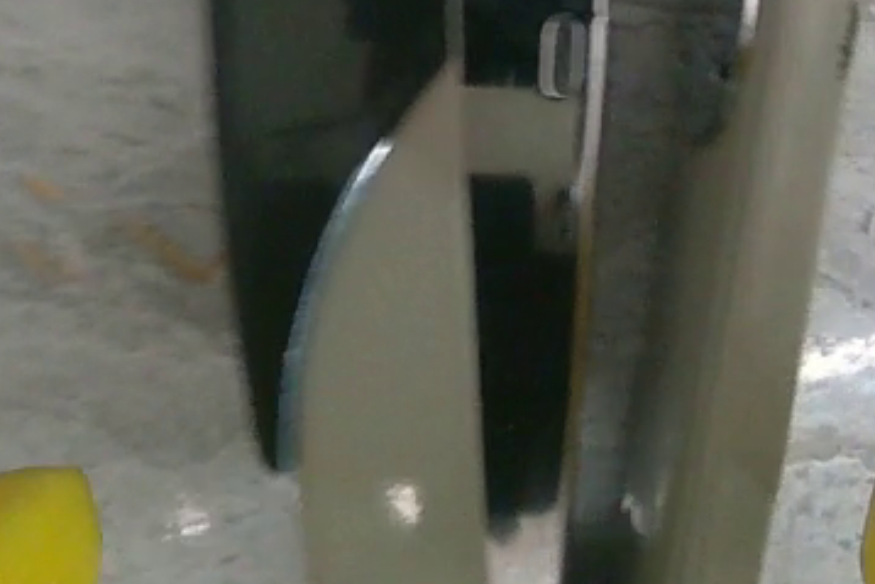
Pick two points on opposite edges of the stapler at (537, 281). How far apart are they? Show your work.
Real span ≈ 5.6 cm
Opposite edges: (230, 281), (812, 281)
Span in the image = 812 - 230 = 582 px
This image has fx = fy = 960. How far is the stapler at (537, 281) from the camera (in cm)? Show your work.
Depth = focal length × real span / span in the image = 960 × 5.6 / 582 = 9.2 cm
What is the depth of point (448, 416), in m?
0.10
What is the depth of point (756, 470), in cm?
9.3
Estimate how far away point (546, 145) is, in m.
0.10
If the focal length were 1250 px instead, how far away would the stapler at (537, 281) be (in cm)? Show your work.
Depth = focal length × real span / span in the image = 1250 × 5.6 / 582 = 12.0 cm
